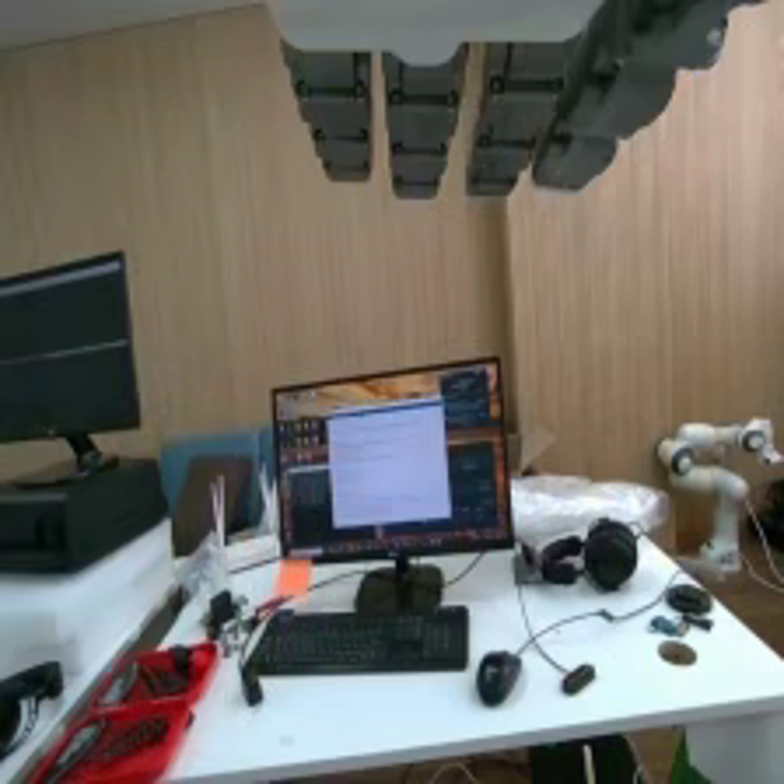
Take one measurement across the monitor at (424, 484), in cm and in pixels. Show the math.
Physical size ≈ 51.3 cm
Edges: (281, 495), (505, 479)
Apparent size = √((505 − 281)² + (495 − 479)²) = 225 px
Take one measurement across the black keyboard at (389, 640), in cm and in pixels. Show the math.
Physical size ≈ 42.3 cm
Edges: (260, 644), (466, 638)
Apparent size = √((466 − 260)² + (644 − 638)²) = 206 px
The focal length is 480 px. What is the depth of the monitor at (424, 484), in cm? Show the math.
Distance = focal length × physical size ÷ apparent size = 480 × 51.3 ÷ 225 = 109.4 cm
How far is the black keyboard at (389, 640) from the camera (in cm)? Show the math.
Distance = focal length × physical size ÷ apparent size = 480 × 42.3 ÷ 206 = 98.6 cm
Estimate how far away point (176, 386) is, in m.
2.739
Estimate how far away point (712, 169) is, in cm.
243.4
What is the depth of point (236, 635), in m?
1.045
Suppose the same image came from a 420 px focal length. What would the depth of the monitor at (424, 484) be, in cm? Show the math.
Distance = focal length × physical size ÷ apparent size = 420 × 51.3 ÷ 225 = 95.8 cm
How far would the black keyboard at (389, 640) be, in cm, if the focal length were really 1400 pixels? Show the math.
Distance = focal length × physical size ÷ apparent size = 1400 × 42.3 ÷ 206 = 287.5 cm
